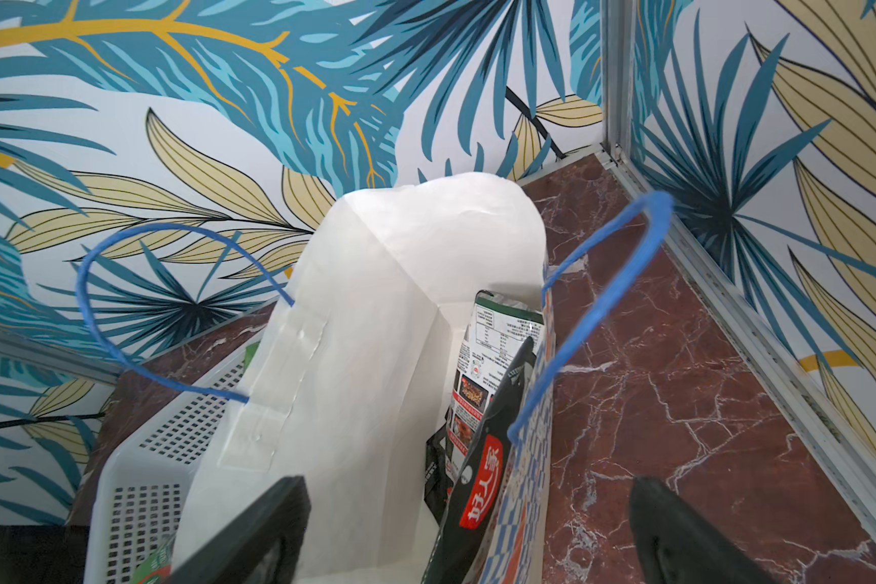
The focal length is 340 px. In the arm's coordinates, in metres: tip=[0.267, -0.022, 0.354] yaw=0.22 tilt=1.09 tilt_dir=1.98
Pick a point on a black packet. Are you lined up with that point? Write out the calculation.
Black packet: pixel (476, 493)
Going straight down, the gripper lands at: (574, 535)
Gap right in the image ≈ -0.032 m
Gap up in the image ≈ 0.012 m
Image right, in the arm's axes = (cos(yaw), sin(yaw)) = (cos(0.22), sin(0.22)) = (0.976, 0.218)
Image up, in the arm's axes = (-sin(yaw), cos(yaw)) = (-0.218, 0.976)
Move = gap right × image right + gap up × image up = -0.032 × (0.976, 0.218) + 0.012 × (-0.218, 0.976) = (-0.034, 0.005) m
Goal = tip + move = (0.267, -0.022) + (-0.034, 0.005) = (0.233, -0.017) m
Length of the move = √((-0.034)² + 0.005²) = 0.034 m
Lined up (within 0.02 m)? 0.034 ≥ 0.02, so no
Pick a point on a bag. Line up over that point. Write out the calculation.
Bag: pixel (347, 379)
Going straight down, the gripper lands at: (574, 535)
Gap right in the image ≈ -0.186 m
Gap up in the image ≈ 0.116 m
Image right, in the arm's axes = (cos(yaw), sin(yaw)) = (cos(0.22), sin(0.22)) = (0.976, 0.218)
Image up, in the arm's axes = (-sin(yaw), cos(yaw)) = (-0.218, 0.976)
Move = gap right × image right + gap up × image up = -0.186 × (0.976, 0.218) + 0.116 × (-0.218, 0.976) = (-0.207, 0.073) m
Goal = tip + move = (0.267, -0.022) + (-0.207, 0.073) = (0.060, 0.051) m
Length of the move = √((-0.207)² + 0.073²) = 0.219 m
Lined up before the move (within 0.02 m)? 0.219 ≥ 0.02, so no
